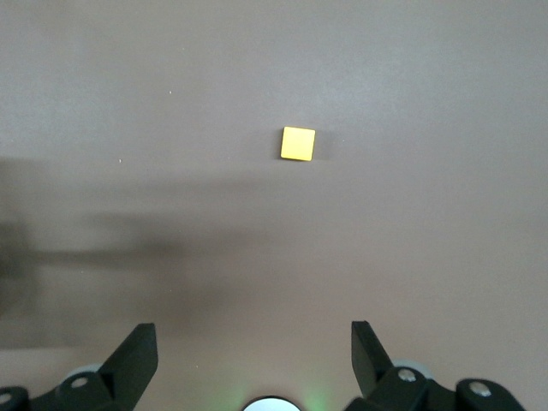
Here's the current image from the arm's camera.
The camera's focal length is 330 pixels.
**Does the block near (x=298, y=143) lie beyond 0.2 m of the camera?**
yep

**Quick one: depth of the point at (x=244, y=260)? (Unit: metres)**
0.633

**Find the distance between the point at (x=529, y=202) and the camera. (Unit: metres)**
0.594

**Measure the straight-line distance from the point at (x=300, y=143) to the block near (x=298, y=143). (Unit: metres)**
0.003

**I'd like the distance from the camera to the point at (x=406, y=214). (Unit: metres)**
0.605

